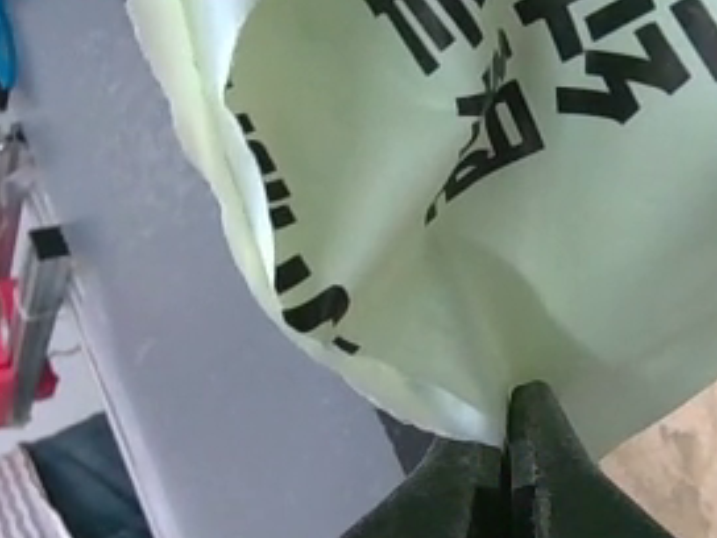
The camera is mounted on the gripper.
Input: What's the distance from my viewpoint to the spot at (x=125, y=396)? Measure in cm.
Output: roughly 89.4 cm
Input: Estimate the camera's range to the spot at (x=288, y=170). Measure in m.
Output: roughly 0.110 m
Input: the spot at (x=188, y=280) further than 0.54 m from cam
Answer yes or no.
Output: yes
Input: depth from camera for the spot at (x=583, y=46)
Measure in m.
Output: roughly 0.119 m
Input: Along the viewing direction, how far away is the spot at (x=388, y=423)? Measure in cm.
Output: roughly 50.1 cm
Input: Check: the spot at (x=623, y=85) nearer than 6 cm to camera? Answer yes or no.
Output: no
